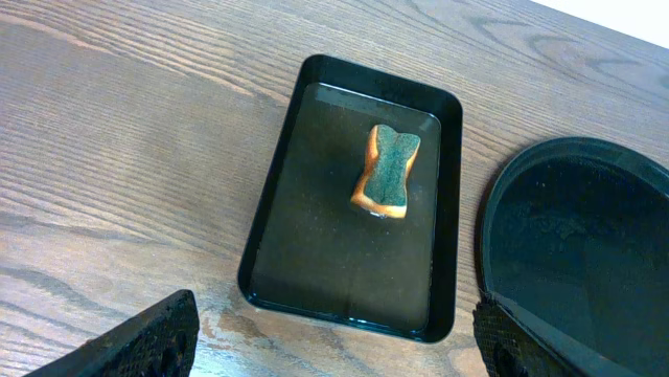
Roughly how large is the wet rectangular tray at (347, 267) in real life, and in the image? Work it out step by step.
Real span ≈ 26.2 cm
Opposite edges: (340, 323), (392, 76)
Apparent span = √((392 - 340)² + (323 - 76)²) = 252 px
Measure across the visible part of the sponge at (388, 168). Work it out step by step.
Real span ≈ 9.0 cm
Opposite edges: (376, 214), (398, 133)
Apparent span = √((398 - 376)² + (214 - 133)²) = 84 px
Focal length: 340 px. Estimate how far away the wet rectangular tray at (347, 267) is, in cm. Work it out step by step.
Depth = focal length × real span / apparent span = 340 × 26.2 / 252 = 35.3 cm
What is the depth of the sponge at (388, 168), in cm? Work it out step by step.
Depth = focal length × real span / apparent span = 340 × 9.0 / 84 = 36.4 cm
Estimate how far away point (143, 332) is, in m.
0.071
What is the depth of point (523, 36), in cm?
51.6
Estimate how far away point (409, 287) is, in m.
0.331
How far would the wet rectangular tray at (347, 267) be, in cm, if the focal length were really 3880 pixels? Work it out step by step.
Depth = focal length × real span / apparent span = 3880 × 26.2 / 252 = 403.4 cm
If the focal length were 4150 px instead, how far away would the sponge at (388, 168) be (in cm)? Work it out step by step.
Depth = focal length × real span / apparent span = 4150 × 9.0 / 84 = 444.6 cm
